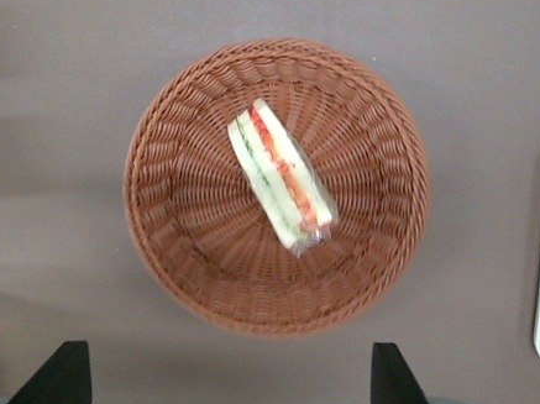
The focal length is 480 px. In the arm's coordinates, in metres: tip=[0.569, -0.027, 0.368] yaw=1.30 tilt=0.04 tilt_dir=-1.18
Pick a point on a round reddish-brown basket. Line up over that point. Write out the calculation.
Round reddish-brown basket: pixel (199, 226)
Spot straight below the gripper: (263, 201)
Gap right in the image ~ -0.074 m
Gap up in the image ~ -0.048 m
Image right, in the arm's axes = (cos(yaw), sin(yaw)) = (cos(1.30), sin(1.30)) = (0.267, 0.964)
Image up, in the arm's axes = (-sin(yaw), cos(yaw)) = (-0.964, 0.267)
Move = gap right * image right + gap up * image up = -0.074 * (0.267, 0.964) + (-0.048) * (-0.964, 0.267) = (0.027, -0.084) m
New position = tip + move = (0.569, -0.027) + (0.027, -0.084) = (0.596, -0.111) m
Length of the move = sqrt(0.027**2 + (-0.084)**2) = 0.088 m
Lined up before the move (within 0.02 m)? 0.088 >= 0.02, so no
